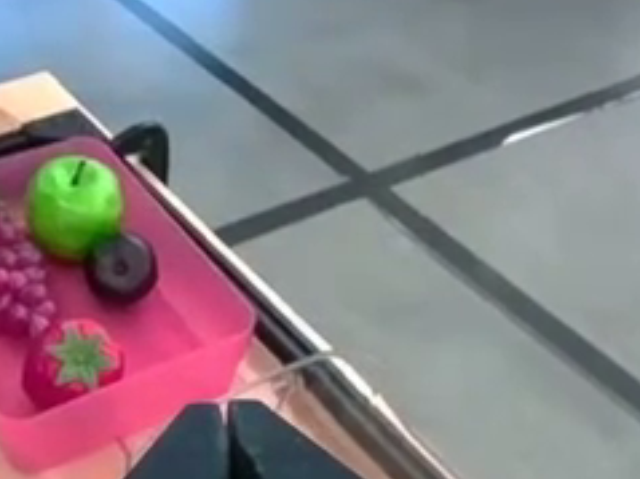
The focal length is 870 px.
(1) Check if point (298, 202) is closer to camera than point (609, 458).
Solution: no
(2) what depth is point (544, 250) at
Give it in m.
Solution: 2.21m
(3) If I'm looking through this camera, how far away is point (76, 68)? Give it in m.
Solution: 2.57m
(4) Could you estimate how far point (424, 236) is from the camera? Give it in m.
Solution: 2.18m
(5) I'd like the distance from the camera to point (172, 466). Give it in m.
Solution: 0.08m
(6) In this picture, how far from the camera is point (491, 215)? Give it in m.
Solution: 2.29m
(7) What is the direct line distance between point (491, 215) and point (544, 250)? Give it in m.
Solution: 0.16m
